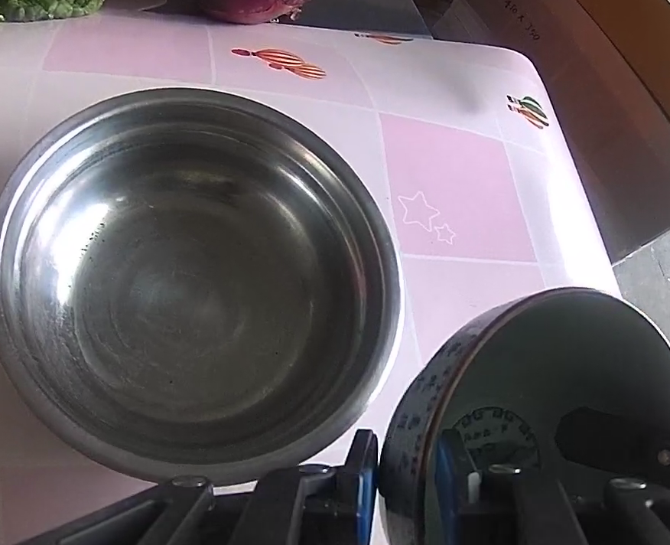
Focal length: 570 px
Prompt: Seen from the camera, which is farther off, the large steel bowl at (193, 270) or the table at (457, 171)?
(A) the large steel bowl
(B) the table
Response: B

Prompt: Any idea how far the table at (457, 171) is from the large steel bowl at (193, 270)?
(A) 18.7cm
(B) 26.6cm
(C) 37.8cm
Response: A

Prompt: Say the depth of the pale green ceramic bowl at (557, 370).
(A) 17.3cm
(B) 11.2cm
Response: A

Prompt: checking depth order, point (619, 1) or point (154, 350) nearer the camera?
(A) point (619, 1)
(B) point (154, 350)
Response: B

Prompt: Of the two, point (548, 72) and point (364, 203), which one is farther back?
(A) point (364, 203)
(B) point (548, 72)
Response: B

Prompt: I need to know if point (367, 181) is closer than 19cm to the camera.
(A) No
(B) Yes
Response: A

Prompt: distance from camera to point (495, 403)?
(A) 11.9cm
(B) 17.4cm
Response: B

